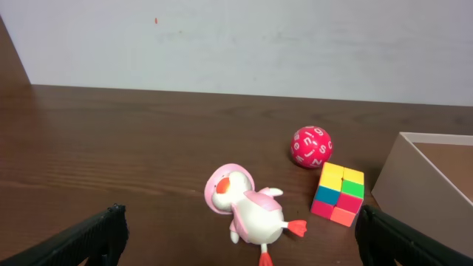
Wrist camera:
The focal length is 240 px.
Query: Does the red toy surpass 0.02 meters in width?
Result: Yes.
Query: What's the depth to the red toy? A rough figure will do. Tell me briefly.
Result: Depth: 0.34 meters.
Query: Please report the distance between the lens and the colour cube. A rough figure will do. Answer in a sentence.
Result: I'd estimate 0.28 meters.
